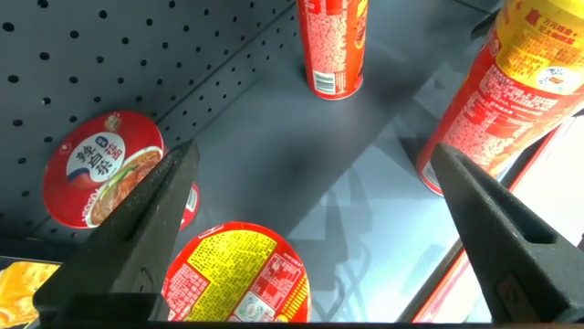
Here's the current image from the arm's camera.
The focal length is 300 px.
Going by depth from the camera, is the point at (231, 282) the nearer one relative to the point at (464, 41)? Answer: yes
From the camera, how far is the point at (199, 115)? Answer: 0.341 meters
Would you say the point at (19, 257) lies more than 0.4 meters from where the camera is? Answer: no
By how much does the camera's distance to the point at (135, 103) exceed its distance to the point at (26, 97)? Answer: 0.067 meters
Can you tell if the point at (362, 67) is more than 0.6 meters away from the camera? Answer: no
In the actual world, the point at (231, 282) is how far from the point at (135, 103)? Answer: 0.190 meters
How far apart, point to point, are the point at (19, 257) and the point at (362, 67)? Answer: 0.371 meters
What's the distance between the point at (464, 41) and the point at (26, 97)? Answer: 0.454 meters
